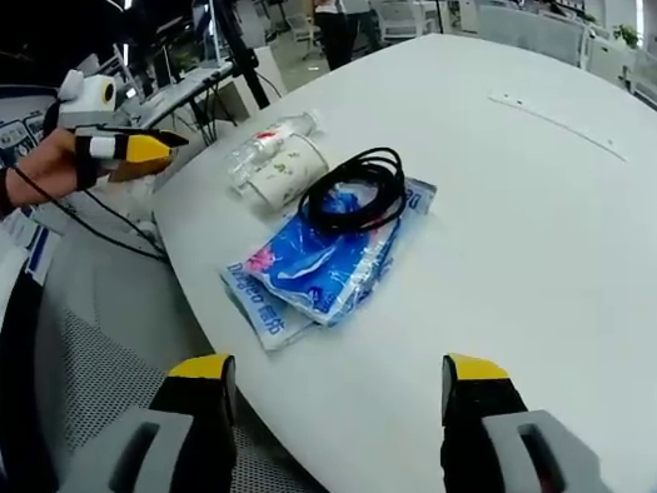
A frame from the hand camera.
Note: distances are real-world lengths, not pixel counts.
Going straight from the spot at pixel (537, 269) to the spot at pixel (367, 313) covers 16.3 centimeters.
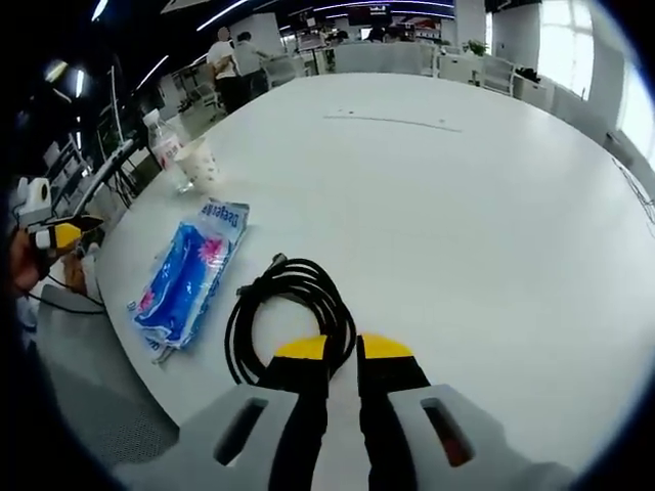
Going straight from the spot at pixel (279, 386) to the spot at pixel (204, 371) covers 15.3 centimeters.
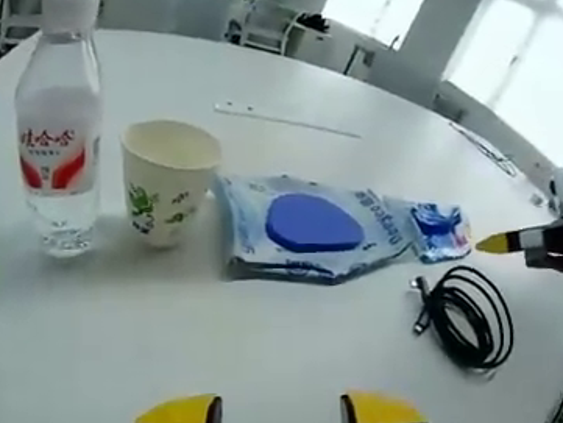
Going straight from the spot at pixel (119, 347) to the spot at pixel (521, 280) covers 59.1 centimeters.
